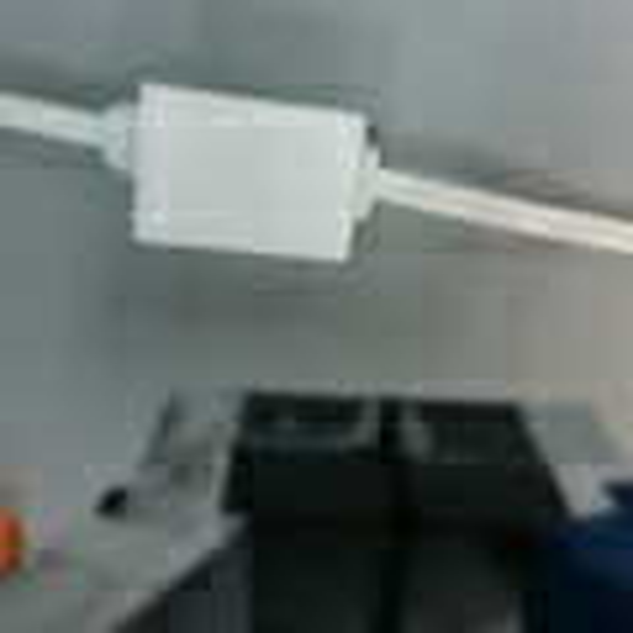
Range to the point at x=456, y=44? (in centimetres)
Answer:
17
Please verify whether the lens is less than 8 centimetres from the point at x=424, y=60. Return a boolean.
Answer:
False
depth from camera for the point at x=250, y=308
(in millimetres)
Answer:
197
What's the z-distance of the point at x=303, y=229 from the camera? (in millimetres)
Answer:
161
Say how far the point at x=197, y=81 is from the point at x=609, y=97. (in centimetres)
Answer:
9
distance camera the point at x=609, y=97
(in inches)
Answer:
7
